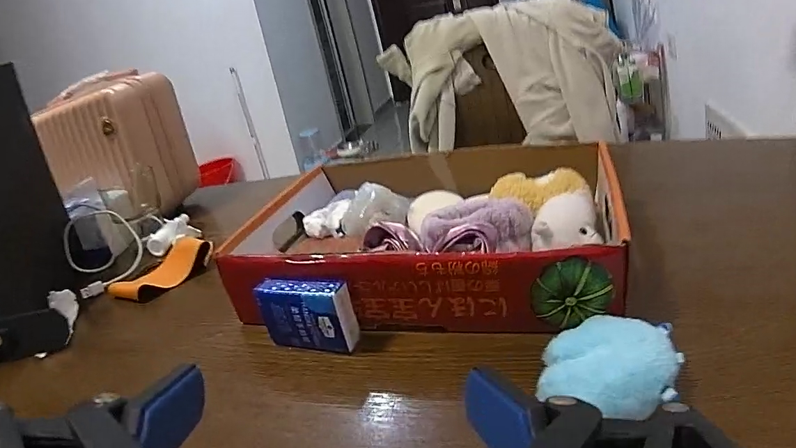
- width of the blue tissue pack at pixel (307,323) in scene: 0.076 m.
- depth order the blue tissue pack at pixel (307,323) vs the fluffy blue plush at pixel (610,365) - farther: The blue tissue pack.
- deeper of the glossy wood-grain worktop at pixel (404,417) and the red cardboard box at pixel (432,302): The red cardboard box.
